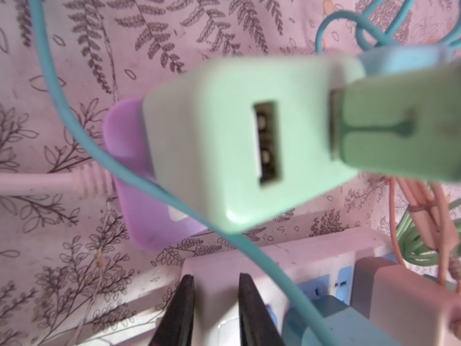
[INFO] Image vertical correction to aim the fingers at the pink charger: Up
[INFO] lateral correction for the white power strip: Right
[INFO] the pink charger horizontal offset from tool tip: Left by 0.021 m
